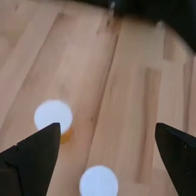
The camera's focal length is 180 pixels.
the surface at [180, 122] depth estimate	29.4 cm
range delta the surface at [111, 48] minus the white-capped orange bottle at [53, 117]	14.3 cm
viewer distance to the surface at [126, 129]	28.0 cm
closer one (the surface at [123, 9], the surface at [142, 129])	the surface at [142, 129]
